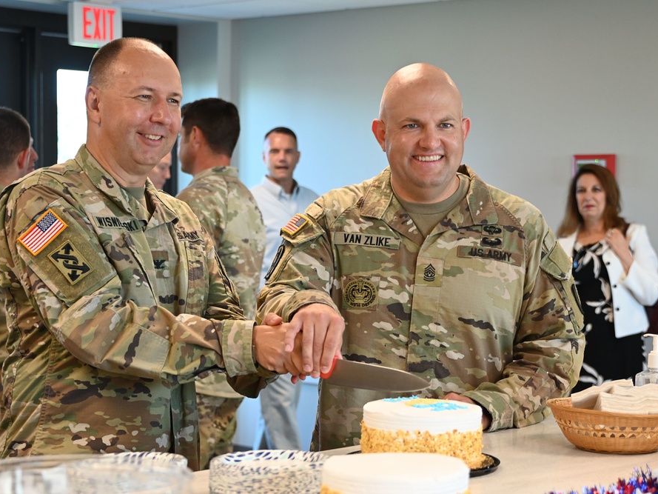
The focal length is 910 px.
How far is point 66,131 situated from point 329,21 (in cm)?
206

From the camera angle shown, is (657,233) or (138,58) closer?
(138,58)

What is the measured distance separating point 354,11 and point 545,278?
14.4 ft

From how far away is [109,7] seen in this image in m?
6.09

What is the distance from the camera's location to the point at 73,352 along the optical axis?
2.04 m

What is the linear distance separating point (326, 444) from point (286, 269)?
489 millimetres

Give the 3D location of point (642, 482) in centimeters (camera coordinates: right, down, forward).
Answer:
(56, 42, 162)

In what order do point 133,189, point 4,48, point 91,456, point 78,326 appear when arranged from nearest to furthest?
point 91,456, point 78,326, point 133,189, point 4,48

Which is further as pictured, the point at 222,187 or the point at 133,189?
the point at 222,187

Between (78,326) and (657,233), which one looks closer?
(78,326)

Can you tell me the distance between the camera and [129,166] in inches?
93.4

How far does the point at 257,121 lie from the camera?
699 centimetres

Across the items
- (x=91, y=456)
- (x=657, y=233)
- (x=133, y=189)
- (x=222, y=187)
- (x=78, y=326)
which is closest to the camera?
(x=91, y=456)

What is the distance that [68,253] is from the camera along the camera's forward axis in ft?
6.81

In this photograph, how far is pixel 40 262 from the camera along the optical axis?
2.07 metres

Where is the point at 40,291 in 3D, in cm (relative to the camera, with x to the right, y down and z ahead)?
(-65, 10, 205)

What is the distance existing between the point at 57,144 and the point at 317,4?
2.10 metres

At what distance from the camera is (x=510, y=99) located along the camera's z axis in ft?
19.0

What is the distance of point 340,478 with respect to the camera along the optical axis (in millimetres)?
1305

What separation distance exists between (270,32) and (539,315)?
4.91 meters

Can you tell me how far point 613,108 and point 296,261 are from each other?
3.52 m

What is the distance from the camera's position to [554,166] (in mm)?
5614

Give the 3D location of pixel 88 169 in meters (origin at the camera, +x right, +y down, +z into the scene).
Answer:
(-0.61, -0.20, 2.31)
